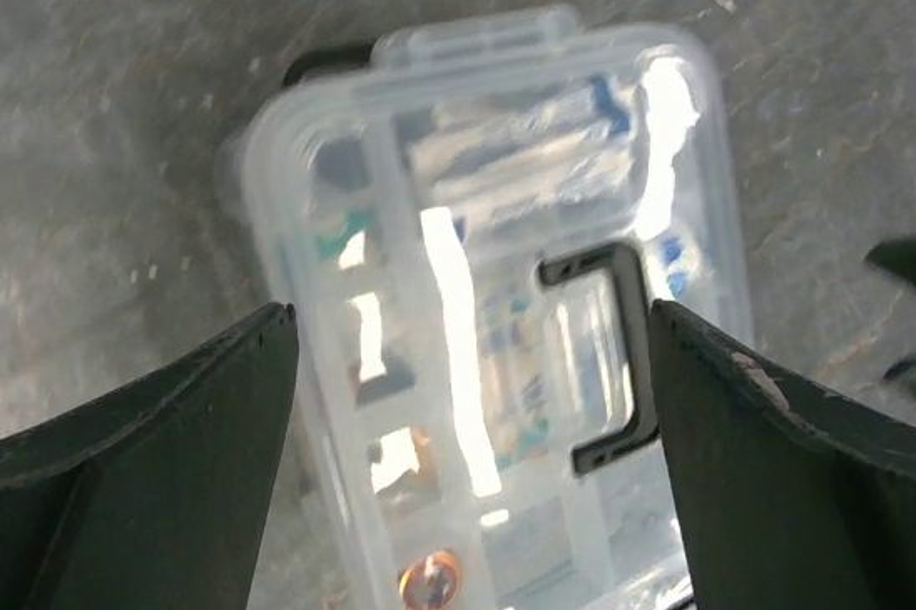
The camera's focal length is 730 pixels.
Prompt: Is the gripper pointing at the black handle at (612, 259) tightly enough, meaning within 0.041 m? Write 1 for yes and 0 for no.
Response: 0

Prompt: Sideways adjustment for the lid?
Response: 0.016 m to the right.

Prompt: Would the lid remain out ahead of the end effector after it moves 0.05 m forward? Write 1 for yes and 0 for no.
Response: 1

